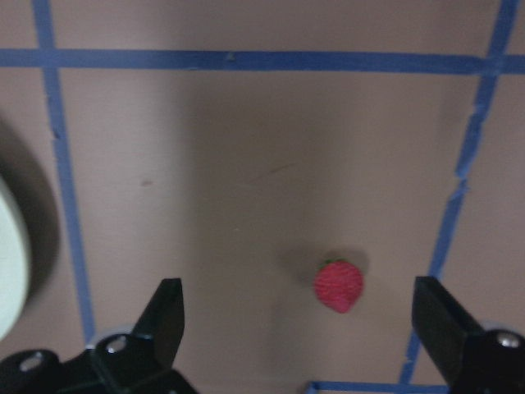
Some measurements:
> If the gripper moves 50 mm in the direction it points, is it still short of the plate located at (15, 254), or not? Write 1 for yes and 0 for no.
1
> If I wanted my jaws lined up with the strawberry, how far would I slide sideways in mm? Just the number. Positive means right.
32
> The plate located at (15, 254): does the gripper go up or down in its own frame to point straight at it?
down
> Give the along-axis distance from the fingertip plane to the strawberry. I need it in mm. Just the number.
86
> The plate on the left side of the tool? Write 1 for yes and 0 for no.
1
